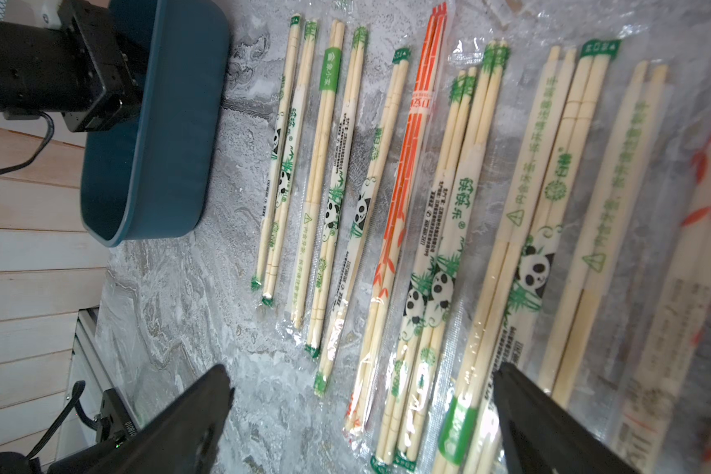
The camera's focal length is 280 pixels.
end effector aim correction toward the shallow dark teal plastic tray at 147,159	7.1 inches to the left and 1.2 inches up.
the panda at 533,271 left-right offset from the fingertips	2.8 inches to the right.
vertical TCP jog to the panda at 533,271 in wrist frame	0.7 inches up.
TCP advance needed to reach the shallow dark teal plastic tray	6.2 inches.
the panda at 533,271 forward offset from the gripper tips along the gripper's pointing direction	1.4 inches.
